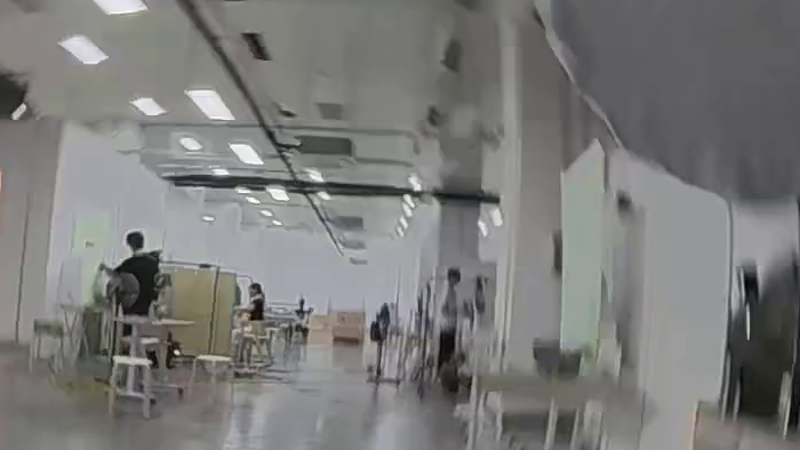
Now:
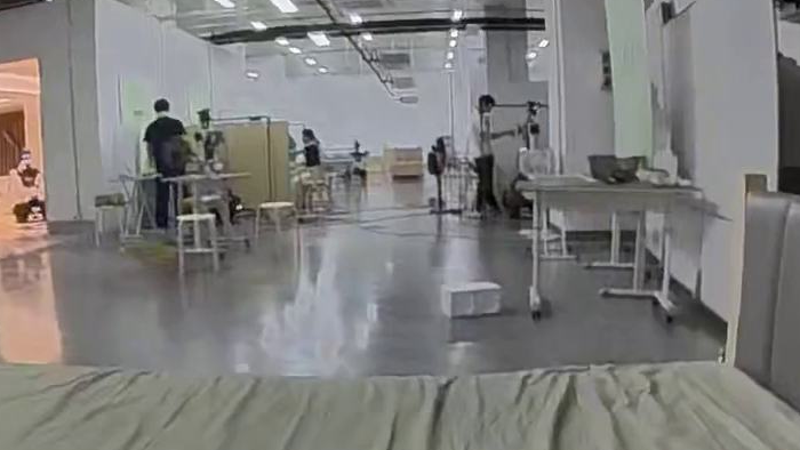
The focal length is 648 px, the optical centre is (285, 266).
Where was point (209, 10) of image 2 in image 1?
[174, 151]
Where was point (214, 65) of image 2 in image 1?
[171, 206]
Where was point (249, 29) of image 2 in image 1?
[211, 174]
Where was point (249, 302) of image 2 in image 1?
out of view
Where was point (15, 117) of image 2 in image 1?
out of view
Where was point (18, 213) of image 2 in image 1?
out of view
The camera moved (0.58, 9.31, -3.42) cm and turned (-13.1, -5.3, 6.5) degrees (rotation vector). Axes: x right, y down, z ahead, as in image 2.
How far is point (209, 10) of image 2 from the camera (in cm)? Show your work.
In image 1: (174, 151)
Lens distortion: too large to triangulate
Depth by eye ~ 784.1 cm
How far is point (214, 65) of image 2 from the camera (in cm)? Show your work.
In image 1: (171, 206)
Lens distortion: small
With the camera's turn undone = (171, 206) rotated by (13.1, 5.3, -6.5) degrees = (213, 63)
Disparity in y = 63 - 65 = -2 px, too small to triangulate
Depth by eye ~ 782.5 cm
